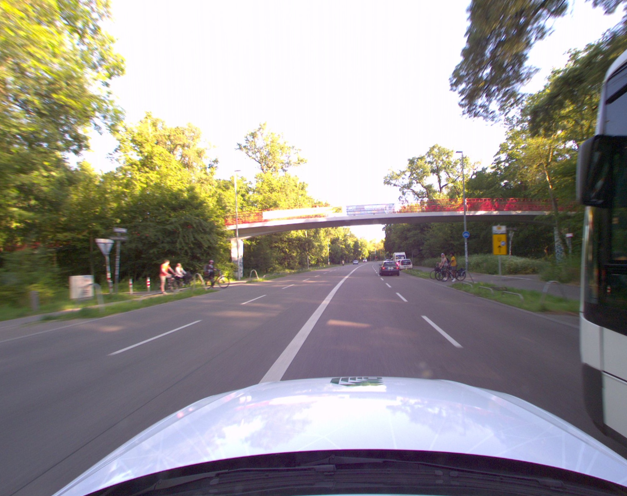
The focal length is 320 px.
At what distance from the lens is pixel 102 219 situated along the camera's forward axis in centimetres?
2645

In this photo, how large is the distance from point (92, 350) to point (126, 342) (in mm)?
594

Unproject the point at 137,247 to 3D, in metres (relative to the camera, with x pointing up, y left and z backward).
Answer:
(0.02, 12.56, -25.04)

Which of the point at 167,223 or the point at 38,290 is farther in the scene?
the point at 167,223

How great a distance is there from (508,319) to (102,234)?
90.9ft

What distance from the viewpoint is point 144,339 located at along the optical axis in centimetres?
692

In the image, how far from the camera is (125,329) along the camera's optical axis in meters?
8.02

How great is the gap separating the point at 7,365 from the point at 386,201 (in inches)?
1151

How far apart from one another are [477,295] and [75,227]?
27.2 m

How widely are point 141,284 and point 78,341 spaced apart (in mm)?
19946

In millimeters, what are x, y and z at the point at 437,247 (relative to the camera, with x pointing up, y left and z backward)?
(131, -18075, -43572)

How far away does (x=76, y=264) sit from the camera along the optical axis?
30.4 metres

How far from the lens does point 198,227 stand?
26670 millimetres

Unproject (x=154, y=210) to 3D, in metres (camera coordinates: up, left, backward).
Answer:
(2.99, 12.66, -27.83)

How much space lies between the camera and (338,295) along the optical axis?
1342cm

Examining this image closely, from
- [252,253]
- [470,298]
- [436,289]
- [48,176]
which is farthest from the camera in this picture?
[252,253]

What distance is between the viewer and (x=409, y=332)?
20.6 feet

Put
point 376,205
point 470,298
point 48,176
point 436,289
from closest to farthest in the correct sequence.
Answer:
point 470,298
point 436,289
point 48,176
point 376,205

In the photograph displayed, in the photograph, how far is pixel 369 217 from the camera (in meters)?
31.4

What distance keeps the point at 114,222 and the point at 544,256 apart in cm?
3255

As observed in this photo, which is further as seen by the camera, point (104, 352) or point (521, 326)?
point (521, 326)

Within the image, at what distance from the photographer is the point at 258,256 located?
127 ft
